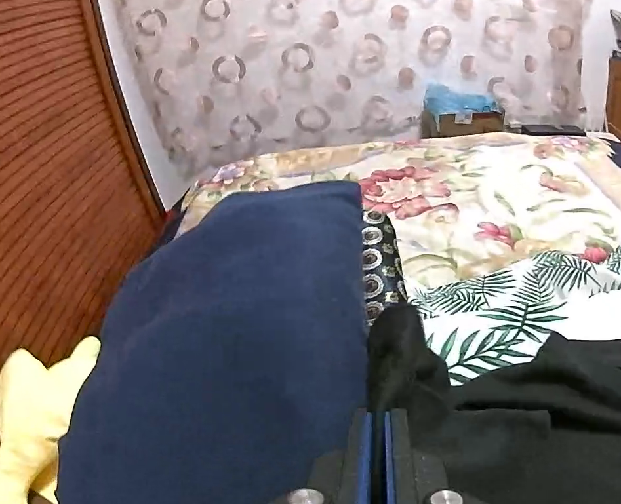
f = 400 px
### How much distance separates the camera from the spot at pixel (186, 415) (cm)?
About 13.7 cm.

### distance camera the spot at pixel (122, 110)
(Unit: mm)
About 918 mm.

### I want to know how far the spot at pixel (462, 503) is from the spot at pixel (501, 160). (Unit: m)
About 1.144 m.

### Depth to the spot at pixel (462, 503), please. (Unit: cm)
About 6.3 cm.

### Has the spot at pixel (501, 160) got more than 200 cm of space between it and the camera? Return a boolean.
False

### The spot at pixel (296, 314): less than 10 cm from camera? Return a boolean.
False

